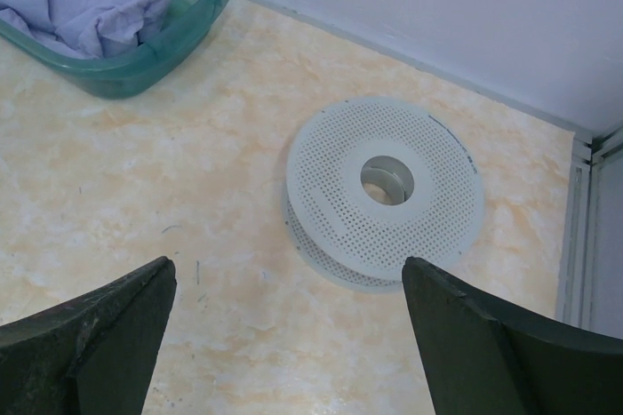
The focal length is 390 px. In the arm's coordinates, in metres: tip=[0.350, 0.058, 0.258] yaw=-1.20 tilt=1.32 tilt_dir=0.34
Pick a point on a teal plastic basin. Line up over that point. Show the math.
Teal plastic basin: at (147, 67)
Where the gripper would land: (259, 342)
Gap right in the picture ≈ -0.129 m
Gap up in the picture ≈ 0.249 m
Picture right, in the arm's axes = (cos(yaw), sin(yaw)) = (cos(-1.20), sin(-1.20)) = (0.362, -0.932)
Picture up, in the arm's axes = (-sin(yaw), cos(yaw)) = (0.932, 0.362)
Move = gap right · picture right + gap up · picture up = -0.129 · (0.362, -0.932) + 0.249 · (0.932, 0.362) = (0.185, 0.210) m
New position = tip + move = (0.350, 0.058) + (0.185, 0.210) = (0.535, 0.268) m
Distance to move = √(0.185² + 0.210²) = 0.280 m
Already lined up (within 0.02 m)? 0.280 ≥ 0.02, so no
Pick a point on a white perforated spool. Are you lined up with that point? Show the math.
White perforated spool: at (385, 187)
Where the gripper would land: (259, 342)
Gap right in the picture ≈ 0.128 m
Gap up in the picture ≈ 0.160 m
Picture right, in the arm's axes = (cos(yaw), sin(yaw)) = (cos(-1.20), sin(-1.20)) = (0.362, -0.932)
Picture up, in the arm's axes = (-sin(yaw), cos(yaw)) = (0.932, 0.362)
Move = gap right · picture right + gap up · picture up = 0.128 · (0.362, -0.932) + 0.160 · (0.932, 0.362) = (0.195, -0.061) m
New position = tip + move = (0.350, 0.058) + (0.195, -0.061) = (0.545, -0.003) m
Distance to move = √(0.195² + (-0.061)²) = 0.204 m
Lined up (within 0.02 m)? 0.204 ≥ 0.02, so no
